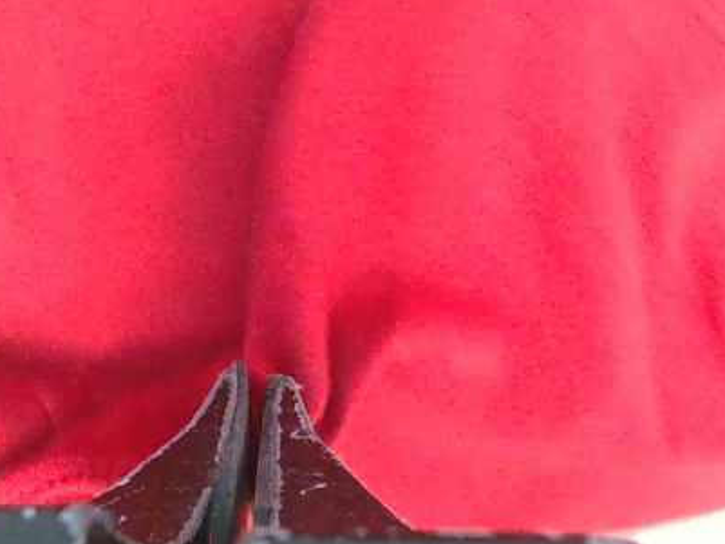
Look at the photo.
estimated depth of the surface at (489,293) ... 7.7 inches
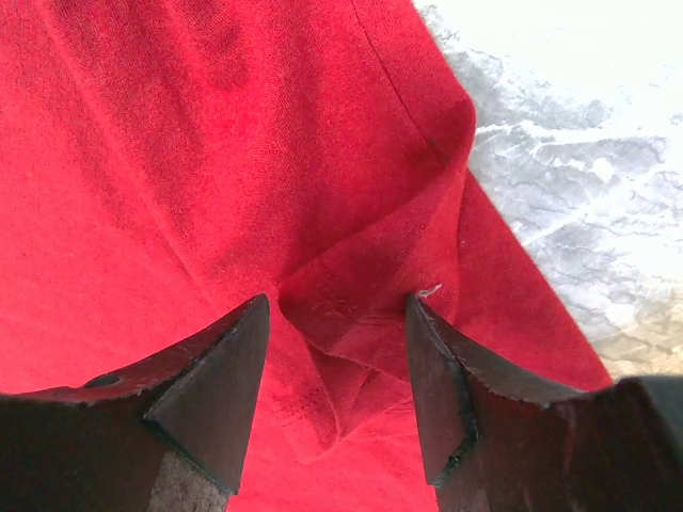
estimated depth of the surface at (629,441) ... 1.3 inches
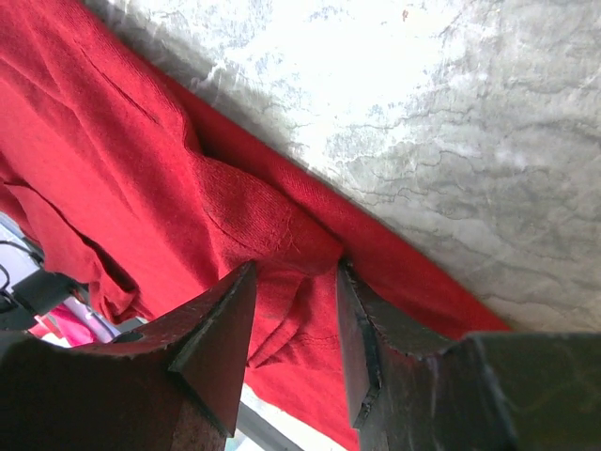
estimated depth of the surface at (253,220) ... 5.3 inches
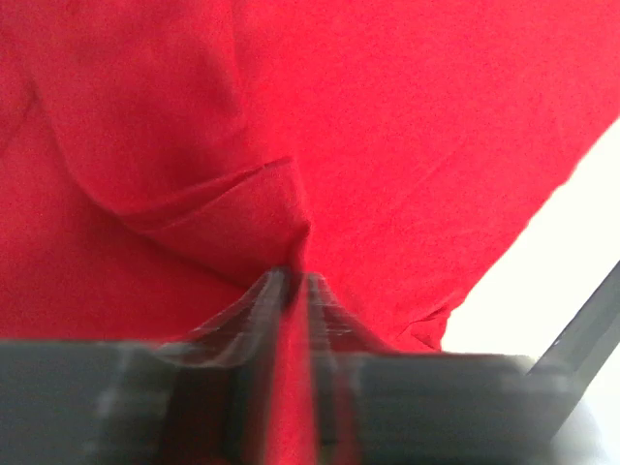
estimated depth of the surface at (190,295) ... 7.4 inches
